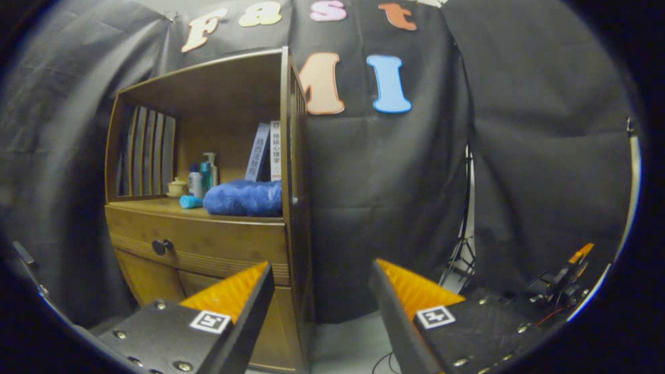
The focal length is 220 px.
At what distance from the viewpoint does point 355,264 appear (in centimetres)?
82.5

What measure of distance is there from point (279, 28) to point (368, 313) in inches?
61.55

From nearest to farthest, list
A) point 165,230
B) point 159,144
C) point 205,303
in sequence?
1. point 205,303
2. point 165,230
3. point 159,144

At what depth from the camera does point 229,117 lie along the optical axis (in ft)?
2.370

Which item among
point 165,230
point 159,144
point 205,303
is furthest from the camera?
point 159,144

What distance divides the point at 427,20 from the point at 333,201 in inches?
47.31

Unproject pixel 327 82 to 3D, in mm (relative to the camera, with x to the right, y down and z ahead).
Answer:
(-18, -465, 768)

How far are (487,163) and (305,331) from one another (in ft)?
3.181

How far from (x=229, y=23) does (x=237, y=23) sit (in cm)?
5.4

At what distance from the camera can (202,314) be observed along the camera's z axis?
0.067m

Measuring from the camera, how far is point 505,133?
64.8 cm

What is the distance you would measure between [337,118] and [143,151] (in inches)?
28.15

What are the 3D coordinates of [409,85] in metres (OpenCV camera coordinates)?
(0.327, -0.478, 0.791)

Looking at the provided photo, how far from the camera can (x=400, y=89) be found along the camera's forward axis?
0.788m

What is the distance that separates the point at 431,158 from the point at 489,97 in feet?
1.401

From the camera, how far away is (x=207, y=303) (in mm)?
83

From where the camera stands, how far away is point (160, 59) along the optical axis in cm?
72.7

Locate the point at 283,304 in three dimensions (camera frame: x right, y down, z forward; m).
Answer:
(-0.096, 0.281, 0.388)

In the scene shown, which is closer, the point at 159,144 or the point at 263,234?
the point at 263,234

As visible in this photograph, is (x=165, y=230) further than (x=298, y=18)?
No

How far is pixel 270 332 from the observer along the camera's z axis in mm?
396

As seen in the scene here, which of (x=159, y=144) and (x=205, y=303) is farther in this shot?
(x=159, y=144)

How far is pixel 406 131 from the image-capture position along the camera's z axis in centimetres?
79.4
